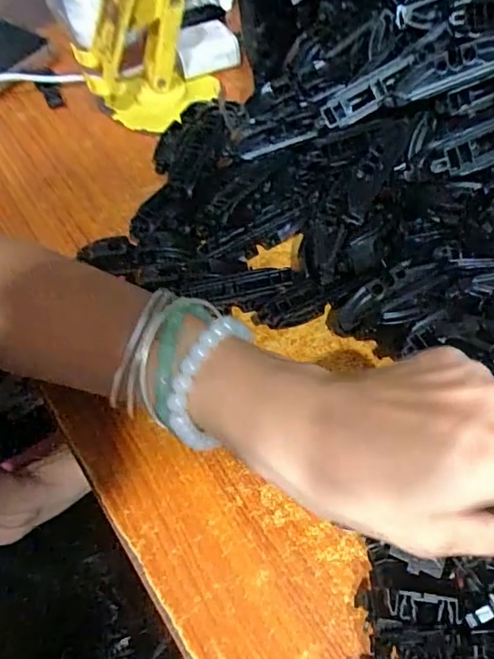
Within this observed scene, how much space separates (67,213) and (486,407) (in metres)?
0.334

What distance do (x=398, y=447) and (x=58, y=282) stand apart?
0.540ft

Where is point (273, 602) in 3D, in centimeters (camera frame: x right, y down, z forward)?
(1.3, 12.8, 22.6)

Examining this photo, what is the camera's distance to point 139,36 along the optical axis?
0.500m

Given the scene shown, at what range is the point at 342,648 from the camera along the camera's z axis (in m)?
0.209

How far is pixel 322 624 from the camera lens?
21.7cm

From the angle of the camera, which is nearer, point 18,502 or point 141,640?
point 18,502

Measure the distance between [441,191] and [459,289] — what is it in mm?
58

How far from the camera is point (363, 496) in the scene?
0.166 metres

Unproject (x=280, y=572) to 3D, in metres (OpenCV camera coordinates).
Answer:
(0.017, 0.117, 0.234)

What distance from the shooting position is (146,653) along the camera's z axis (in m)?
0.662

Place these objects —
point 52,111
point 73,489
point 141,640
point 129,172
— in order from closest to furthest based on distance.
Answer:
point 129,172
point 52,111
point 73,489
point 141,640

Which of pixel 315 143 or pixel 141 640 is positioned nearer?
pixel 315 143

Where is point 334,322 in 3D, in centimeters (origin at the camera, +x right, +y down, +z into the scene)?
(5.5, -0.2, 30.6)

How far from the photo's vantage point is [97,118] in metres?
0.462

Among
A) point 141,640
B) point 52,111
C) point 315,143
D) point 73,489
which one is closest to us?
point 315,143

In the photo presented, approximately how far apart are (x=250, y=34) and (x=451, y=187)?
22.6 centimetres

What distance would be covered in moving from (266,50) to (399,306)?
25.1 centimetres

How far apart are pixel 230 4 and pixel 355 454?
537 mm

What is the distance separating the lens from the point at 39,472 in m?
0.545

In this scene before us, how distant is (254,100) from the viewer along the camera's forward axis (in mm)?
373

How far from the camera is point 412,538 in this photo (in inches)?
6.63

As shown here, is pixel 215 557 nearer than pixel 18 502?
Yes
